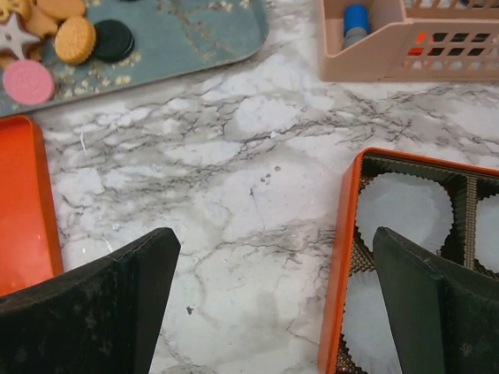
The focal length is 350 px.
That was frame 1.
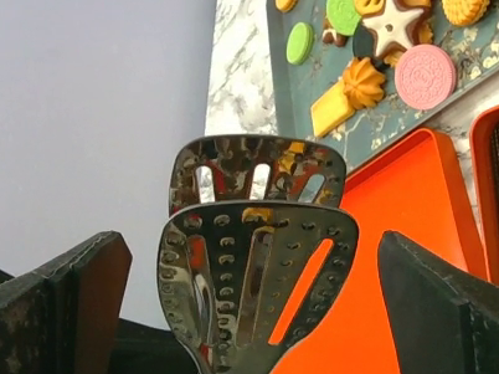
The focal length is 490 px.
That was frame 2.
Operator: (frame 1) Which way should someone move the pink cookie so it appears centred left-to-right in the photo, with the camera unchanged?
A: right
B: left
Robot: A
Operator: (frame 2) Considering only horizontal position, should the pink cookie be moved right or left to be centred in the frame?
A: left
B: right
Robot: A
